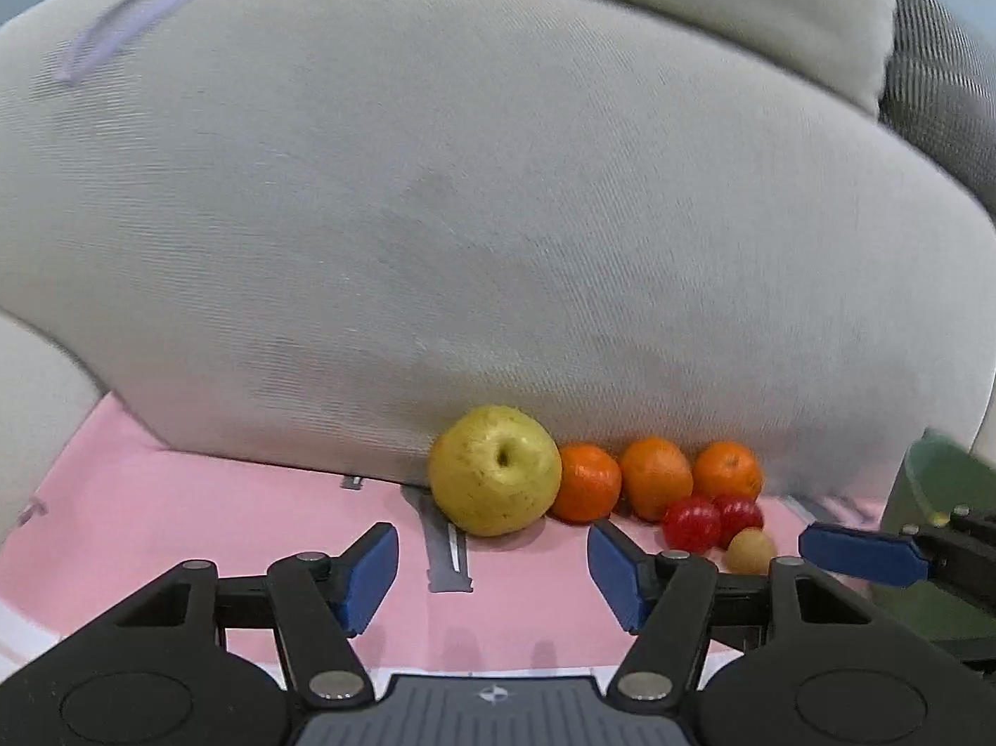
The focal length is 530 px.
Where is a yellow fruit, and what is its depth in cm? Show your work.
Location: (495, 466)
Opposite edges: (445, 513), (545, 430)
Size in the image = sqrt((545 - 445)^2 + (513 - 430)^2) = 130 px
Real size: about 5.8 cm
Depth = focal length * real size / size in the image = 530 * 5.8 / 130 = 23.6 cm
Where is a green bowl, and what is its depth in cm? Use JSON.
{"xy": [940, 476], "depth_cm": 26.3}
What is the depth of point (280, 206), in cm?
21.7
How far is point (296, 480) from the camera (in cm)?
25.9
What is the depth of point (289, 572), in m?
0.096
